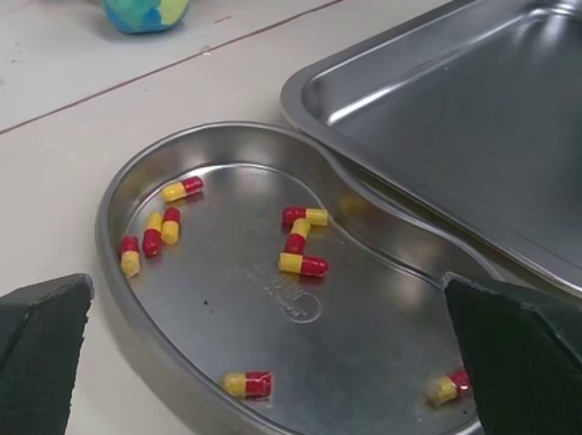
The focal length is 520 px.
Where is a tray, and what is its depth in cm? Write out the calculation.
Pixel: (351, 341)
Opposite edges: (105, 196), (440, 374)
Span in the image = sqrt((440 - 105)^2 + (374 - 196)^2) = 379 px
Physical span ≈ 14.4 cm
Depth = focal length * physical span / span in the image = 520 * 14.4 / 379 = 19.8 cm
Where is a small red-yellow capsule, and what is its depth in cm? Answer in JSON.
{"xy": [171, 226], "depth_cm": 22.6}
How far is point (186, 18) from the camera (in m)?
0.39
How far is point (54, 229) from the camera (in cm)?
22.8
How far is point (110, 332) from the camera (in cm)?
18.9
